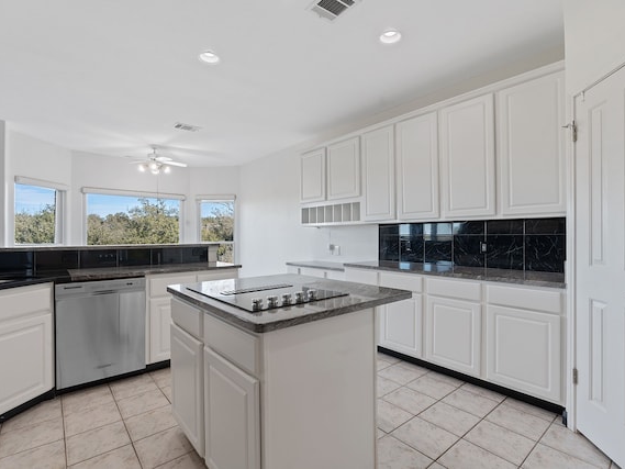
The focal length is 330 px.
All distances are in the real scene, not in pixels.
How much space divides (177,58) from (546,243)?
3298 millimetres

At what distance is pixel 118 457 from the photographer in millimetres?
1858

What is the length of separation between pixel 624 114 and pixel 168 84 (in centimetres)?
332

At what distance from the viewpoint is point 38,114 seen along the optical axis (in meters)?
3.74

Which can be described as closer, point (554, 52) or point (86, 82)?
point (554, 52)

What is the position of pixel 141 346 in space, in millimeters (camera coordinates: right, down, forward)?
(-1520, 994, 2924)

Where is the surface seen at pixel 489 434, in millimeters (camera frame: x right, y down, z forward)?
(1085, 1227, 2020)

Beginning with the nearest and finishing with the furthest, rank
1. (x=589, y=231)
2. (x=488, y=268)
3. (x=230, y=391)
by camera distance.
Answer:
(x=230, y=391) → (x=589, y=231) → (x=488, y=268)

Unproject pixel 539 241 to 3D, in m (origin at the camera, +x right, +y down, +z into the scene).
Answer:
(1.85, 0.05, 2.67)

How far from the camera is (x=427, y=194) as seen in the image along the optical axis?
3.07m

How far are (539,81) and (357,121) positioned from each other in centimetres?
210

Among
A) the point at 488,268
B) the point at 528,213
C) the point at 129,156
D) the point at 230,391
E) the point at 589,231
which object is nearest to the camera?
the point at 230,391

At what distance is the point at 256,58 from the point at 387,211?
1.87m

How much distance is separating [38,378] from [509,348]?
342 centimetres

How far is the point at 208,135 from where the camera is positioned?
4604 millimetres

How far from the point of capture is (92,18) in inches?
83.7

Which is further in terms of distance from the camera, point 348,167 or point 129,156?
point 129,156

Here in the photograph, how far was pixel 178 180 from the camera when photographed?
20.5ft

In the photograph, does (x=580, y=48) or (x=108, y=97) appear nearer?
(x=580, y=48)

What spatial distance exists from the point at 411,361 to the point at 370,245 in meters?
1.44

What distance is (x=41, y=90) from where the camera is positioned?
124 inches

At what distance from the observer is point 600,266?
6.00 feet

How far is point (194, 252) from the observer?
3784mm
